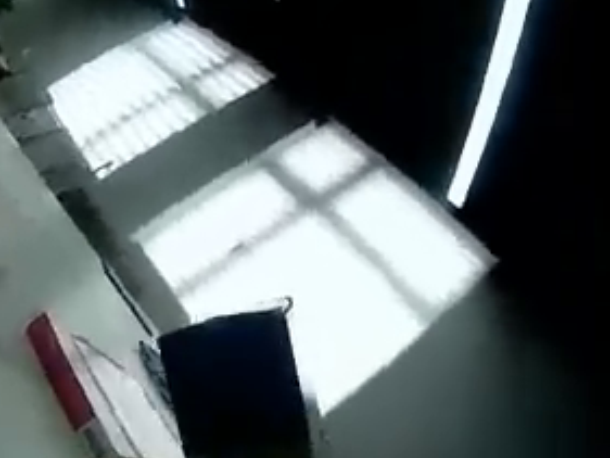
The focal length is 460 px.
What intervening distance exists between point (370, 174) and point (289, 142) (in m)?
0.704

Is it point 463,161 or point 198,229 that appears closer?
point 463,161

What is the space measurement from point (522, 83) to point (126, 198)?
2.881m

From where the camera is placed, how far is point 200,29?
15.748 ft

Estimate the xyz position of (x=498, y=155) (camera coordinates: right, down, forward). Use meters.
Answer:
(1.268, -0.498, 2.806)

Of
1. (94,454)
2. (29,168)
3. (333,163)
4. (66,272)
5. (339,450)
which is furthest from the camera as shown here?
(333,163)

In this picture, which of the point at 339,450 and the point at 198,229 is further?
the point at 198,229

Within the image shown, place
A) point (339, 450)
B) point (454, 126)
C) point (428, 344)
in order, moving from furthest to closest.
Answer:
point (454, 126), point (428, 344), point (339, 450)

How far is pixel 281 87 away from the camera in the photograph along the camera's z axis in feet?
13.273

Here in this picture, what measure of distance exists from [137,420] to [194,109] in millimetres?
3823

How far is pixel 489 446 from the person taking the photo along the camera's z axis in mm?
2242

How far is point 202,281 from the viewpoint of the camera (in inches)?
116.62

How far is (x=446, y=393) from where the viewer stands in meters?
2.446

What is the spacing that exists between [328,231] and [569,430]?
2073 mm

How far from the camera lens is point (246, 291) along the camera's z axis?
114.59 inches

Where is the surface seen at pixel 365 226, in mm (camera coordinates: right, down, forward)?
(419, -17, 3157)

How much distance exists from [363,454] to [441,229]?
161.8cm

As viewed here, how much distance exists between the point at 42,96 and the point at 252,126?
67.53 inches

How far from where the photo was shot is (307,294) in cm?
288.4

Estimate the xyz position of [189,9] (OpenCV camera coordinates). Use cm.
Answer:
(-134.3, -267.8, 498.9)

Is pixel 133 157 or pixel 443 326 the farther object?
pixel 133 157

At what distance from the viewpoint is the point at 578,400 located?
2337 mm

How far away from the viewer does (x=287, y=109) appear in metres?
3.862
